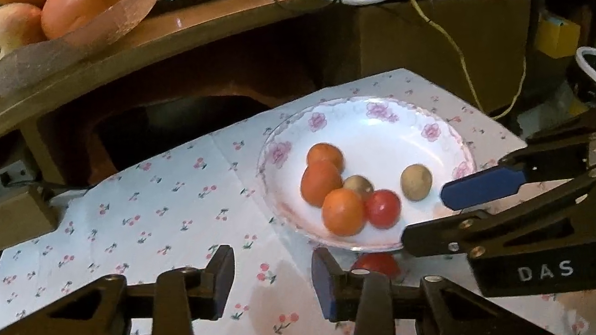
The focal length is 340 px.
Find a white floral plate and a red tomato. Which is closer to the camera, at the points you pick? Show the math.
White floral plate: at (382, 136), depth ≈ 31.9 cm
Red tomato: at (382, 205), depth ≈ 23.2 cm
Comparison: 23.2 < 31.9
Closer to the camera: red tomato
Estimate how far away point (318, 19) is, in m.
0.46
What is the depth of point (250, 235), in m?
0.27
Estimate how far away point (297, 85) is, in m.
0.49
